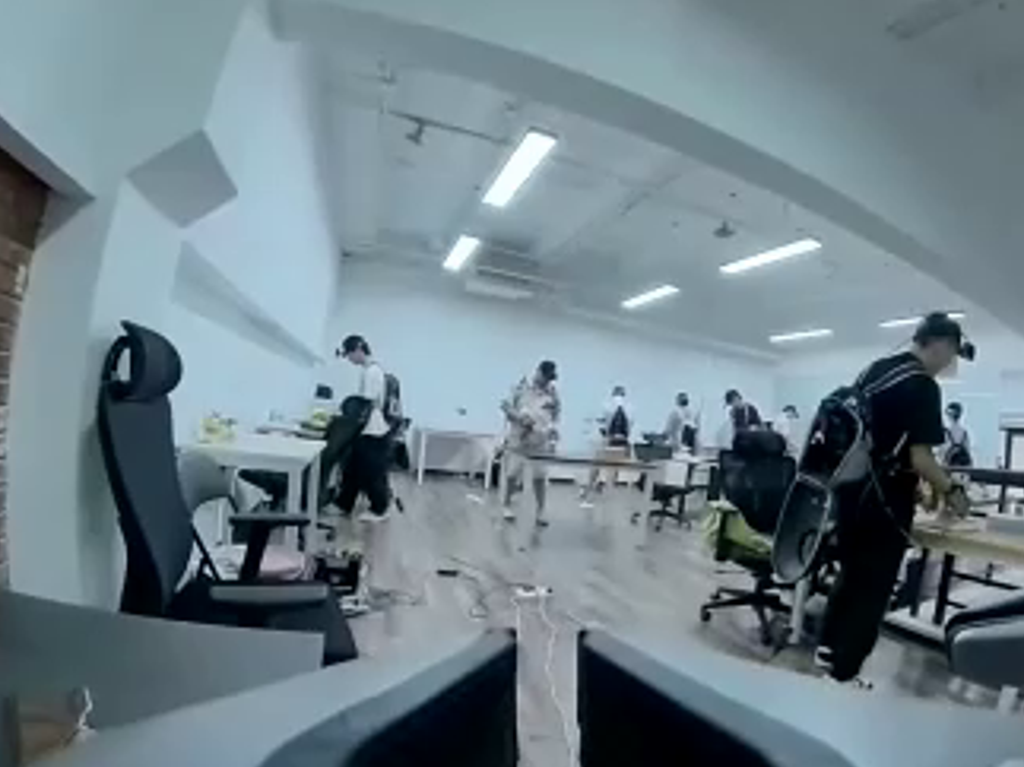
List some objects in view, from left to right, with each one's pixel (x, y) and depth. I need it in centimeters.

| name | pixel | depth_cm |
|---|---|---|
| black office chair | [169, 572] | 85.9 |
| white table | [296, 457] | 205.8 |
| white table | [477, 448] | 488.4 |
| ceiling light | [534, 147] | 278.0 |
| black office chair | [667, 502] | 440.4 |
| black office chair | [759, 473] | 259.6 |

